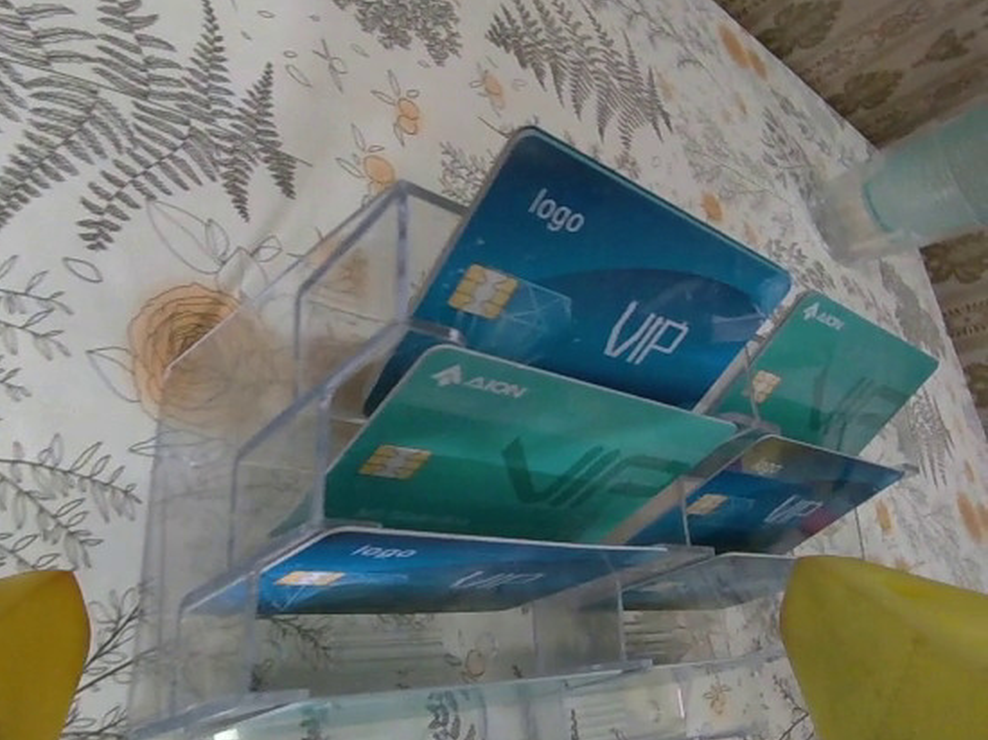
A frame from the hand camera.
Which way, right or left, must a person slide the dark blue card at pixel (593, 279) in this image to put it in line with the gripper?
left

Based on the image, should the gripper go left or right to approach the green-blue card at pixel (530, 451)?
right

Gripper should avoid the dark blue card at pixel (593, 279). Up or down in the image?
down

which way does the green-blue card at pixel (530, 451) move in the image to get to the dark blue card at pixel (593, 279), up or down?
up

